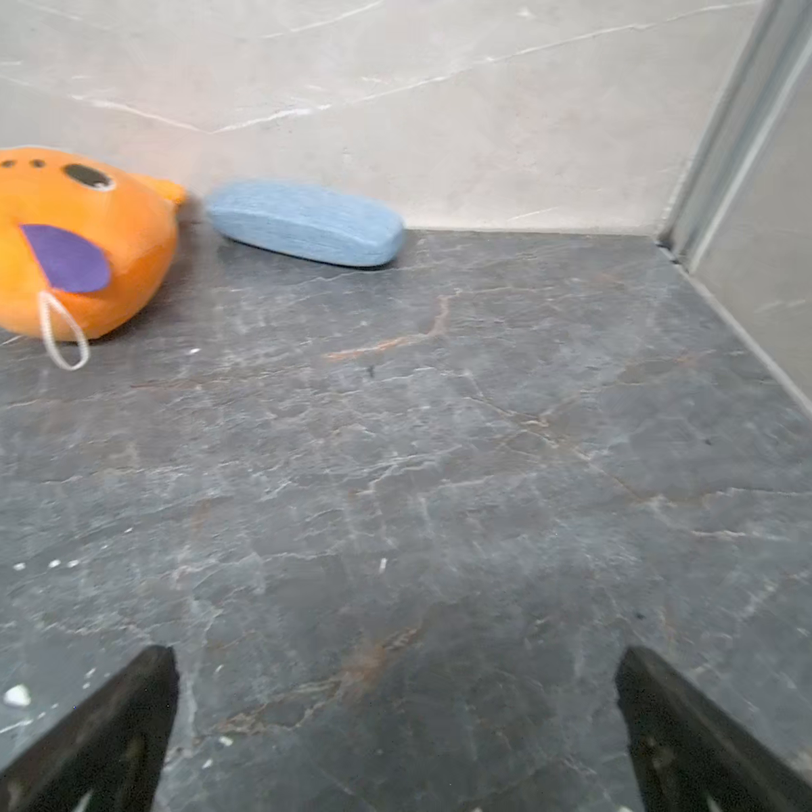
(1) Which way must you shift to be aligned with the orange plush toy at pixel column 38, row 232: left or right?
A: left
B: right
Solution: A
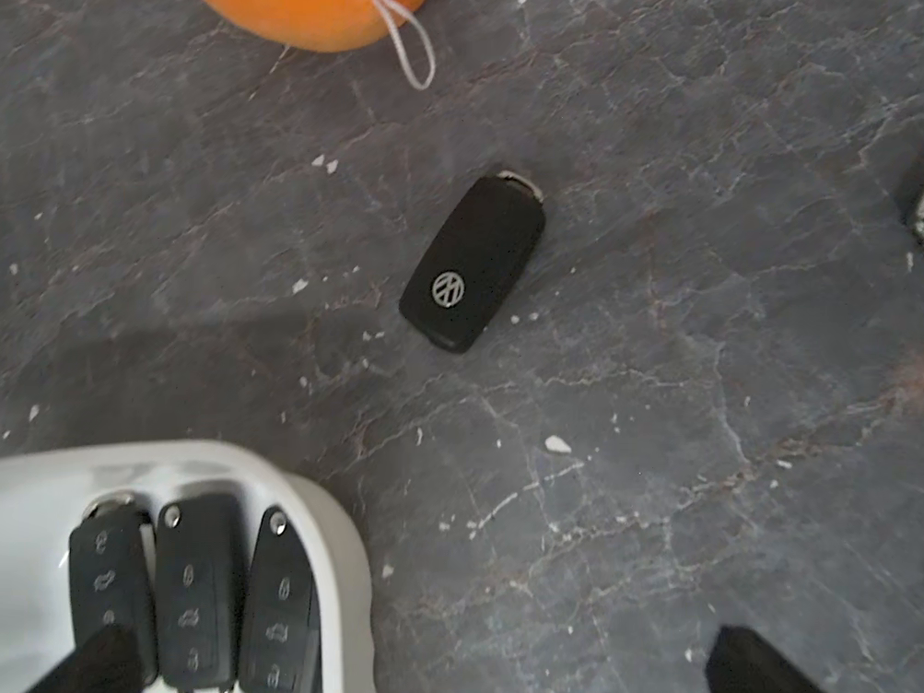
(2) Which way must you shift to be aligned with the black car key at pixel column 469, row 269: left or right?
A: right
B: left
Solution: A
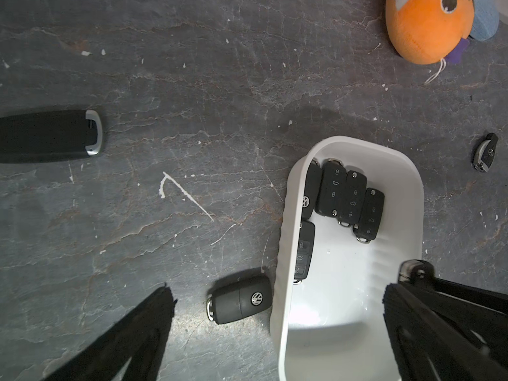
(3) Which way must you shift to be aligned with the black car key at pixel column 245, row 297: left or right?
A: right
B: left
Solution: B
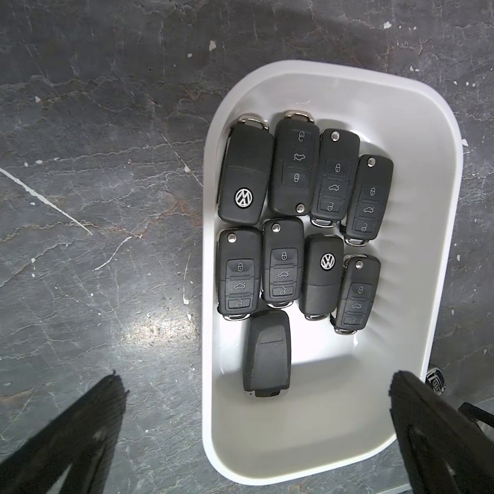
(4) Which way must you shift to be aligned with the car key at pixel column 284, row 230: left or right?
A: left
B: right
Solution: B
